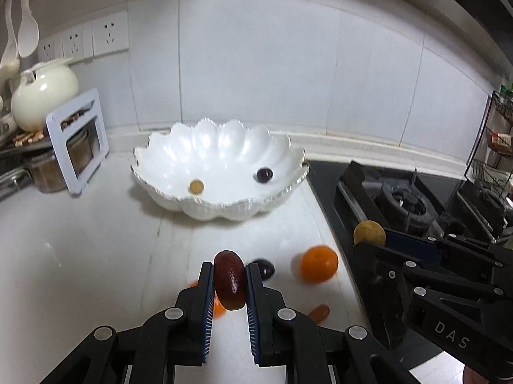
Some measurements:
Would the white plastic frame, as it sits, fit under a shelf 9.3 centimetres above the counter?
no
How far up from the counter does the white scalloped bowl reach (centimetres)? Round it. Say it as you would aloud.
seven centimetres
